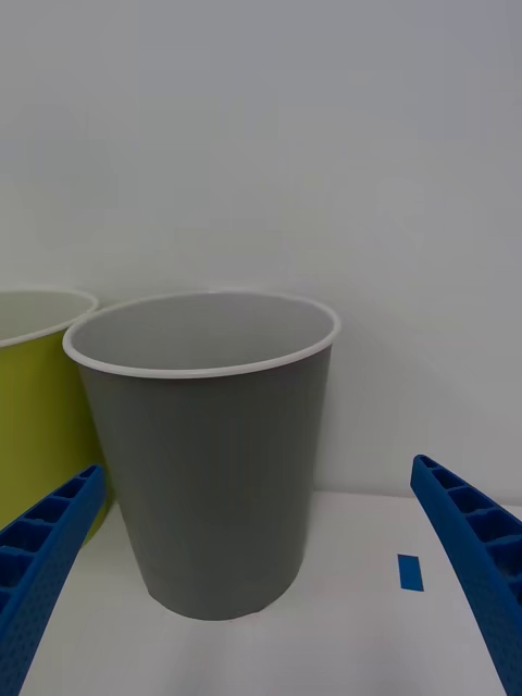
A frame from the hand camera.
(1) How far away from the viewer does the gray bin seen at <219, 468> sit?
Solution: ~278 mm
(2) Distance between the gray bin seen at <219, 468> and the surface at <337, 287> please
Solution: ~216 mm
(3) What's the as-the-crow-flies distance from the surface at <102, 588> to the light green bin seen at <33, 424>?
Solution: ~160 mm
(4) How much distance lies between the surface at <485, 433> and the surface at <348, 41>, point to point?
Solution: ~387 mm
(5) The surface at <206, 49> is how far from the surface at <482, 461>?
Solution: ~483 mm
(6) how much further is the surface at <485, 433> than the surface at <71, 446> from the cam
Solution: ~66 mm
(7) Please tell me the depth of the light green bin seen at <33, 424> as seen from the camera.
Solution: ~336 mm
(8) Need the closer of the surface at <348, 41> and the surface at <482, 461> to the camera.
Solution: the surface at <348, 41>
